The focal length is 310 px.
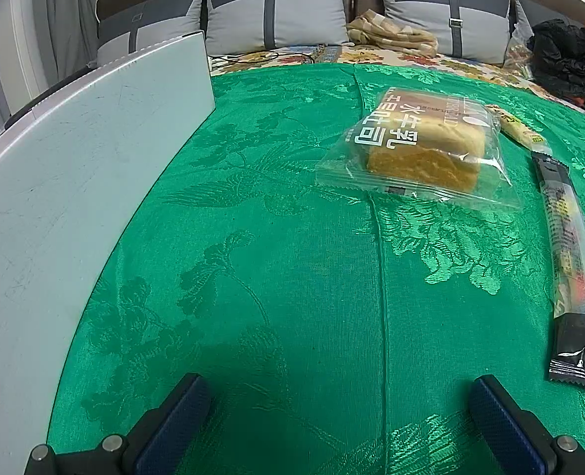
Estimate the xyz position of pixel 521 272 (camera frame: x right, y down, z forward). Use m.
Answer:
(0.121, 0.014, 0.129)

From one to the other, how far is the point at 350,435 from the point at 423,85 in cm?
42.0

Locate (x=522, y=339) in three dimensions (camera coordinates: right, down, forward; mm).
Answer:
(103, 43, 103)

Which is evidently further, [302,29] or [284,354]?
[302,29]

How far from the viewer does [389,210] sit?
0.172m

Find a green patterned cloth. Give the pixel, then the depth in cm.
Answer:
(285, 271), 14.8 cm

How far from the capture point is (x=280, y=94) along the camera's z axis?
34.5 centimetres

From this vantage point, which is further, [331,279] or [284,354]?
[331,279]

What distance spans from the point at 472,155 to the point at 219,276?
0.157 metres

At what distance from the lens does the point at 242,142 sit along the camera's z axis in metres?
0.259

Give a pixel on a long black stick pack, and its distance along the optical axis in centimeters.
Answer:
(572, 271), 11.2 centimeters

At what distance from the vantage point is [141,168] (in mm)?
210

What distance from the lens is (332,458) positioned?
8.5 centimetres

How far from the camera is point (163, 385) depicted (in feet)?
0.367

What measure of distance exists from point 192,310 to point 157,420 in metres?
0.068

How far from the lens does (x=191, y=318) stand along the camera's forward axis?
0.135 m

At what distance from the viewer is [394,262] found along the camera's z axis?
144mm

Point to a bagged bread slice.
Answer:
(426,149)

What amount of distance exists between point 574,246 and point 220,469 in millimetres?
215

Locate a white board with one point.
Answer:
[51,207]

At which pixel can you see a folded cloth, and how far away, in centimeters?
(391, 30), 88.5 centimeters

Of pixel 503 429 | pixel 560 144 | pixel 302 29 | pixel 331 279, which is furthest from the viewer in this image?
pixel 302 29
